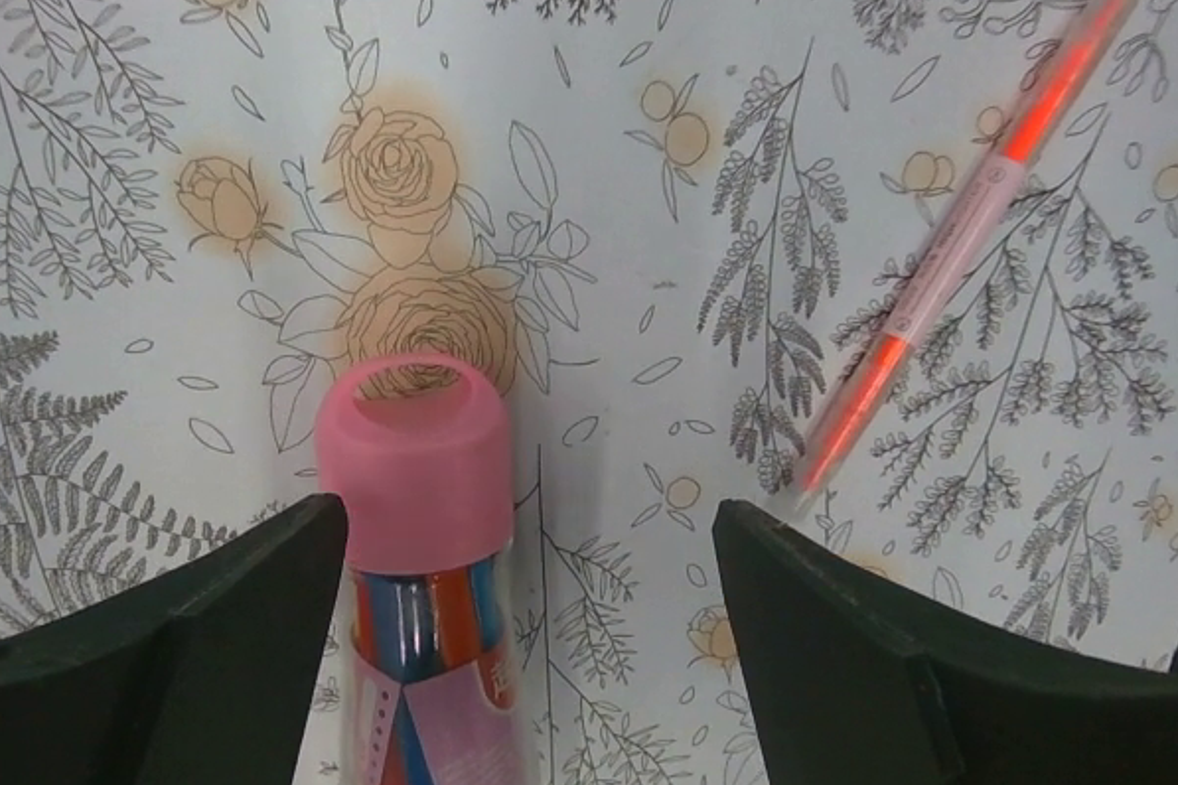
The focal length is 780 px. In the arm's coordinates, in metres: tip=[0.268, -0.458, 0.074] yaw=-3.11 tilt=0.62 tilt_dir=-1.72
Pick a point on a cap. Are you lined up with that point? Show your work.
Cap: pixel (417, 466)
Spot straight below the gripper: (516, 473)
Offset right in the picture ≈ -0.021 m
Offset up in the picture ≈ 0.007 m
Picture right, in the arm's axes = (cos(yaw), sin(yaw)) = (cos(-3.11), sin(-3.11)) = (-1.000, -0.032)
Picture up, in the arm's axes = (-sin(yaw), cos(yaw)) = (0.032, -1.000)
Move = offset right × picture right + offset up × picture up = -0.021 × (-1.000, -0.032) + 0.007 × (0.032, -1.000) = (0.021, -0.006) m
New position = tip + move = (0.268, -0.458) + (0.021, -0.006) = (0.289, -0.464) m
Length of the move = √(0.021² + (-0.006)²) = 0.022 m
Lined up (within 0.02 m)? 0.022 ≥ 0.02, so no
